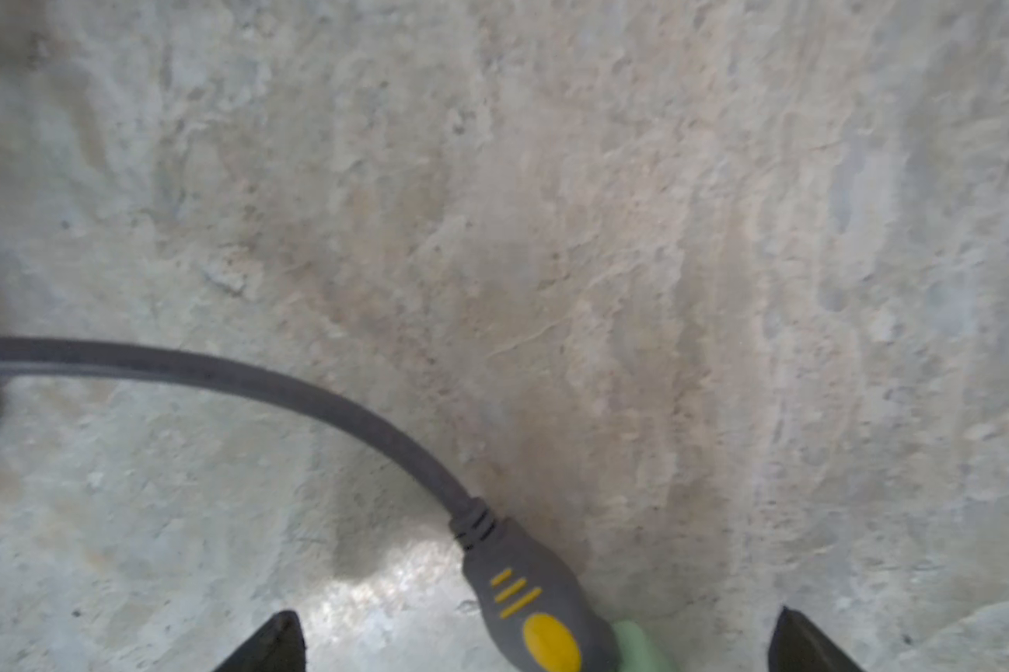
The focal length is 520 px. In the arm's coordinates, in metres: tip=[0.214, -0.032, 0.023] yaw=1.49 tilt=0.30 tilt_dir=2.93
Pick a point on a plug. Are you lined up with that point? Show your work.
Plug: at (549, 632)
Spot straight below the gripper: (531, 622)
Gap right in the picture ≈ 0.003 m
Gap up in the picture ≈ -0.002 m
Picture right, in the arm's axes = (cos(yaw), sin(yaw)) = (cos(1.49), sin(1.49)) = (0.081, 0.997)
Picture up, in the arm's axes = (-sin(yaw), cos(yaw)) = (-0.997, 0.081)
Move = gap right × picture right + gap up × picture up = 0.003 × (0.081, 0.997) + (-0.002) × (-0.997, 0.081) = (0.002, 0.003) m
Target = tip + move = (0.214, -0.032) + (0.002, 0.003) = (0.216, -0.029) m
Length of the move = √(0.002² + 0.003²) = 0.004 m
Lined up (within 0.02 m)? 0.004 < 0.02, so yes
